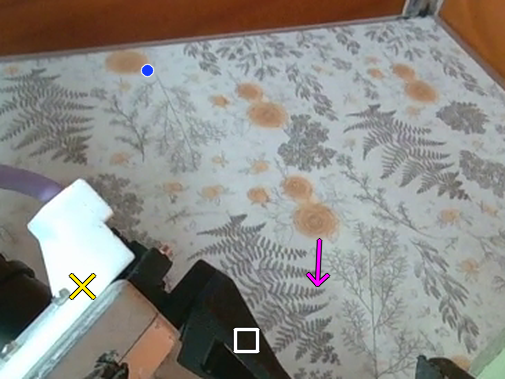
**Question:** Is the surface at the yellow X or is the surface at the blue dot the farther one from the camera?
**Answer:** the surface at the blue dot

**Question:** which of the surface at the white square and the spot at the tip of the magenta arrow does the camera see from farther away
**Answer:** the spot at the tip of the magenta arrow

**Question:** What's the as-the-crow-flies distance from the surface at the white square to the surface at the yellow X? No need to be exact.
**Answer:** 8cm

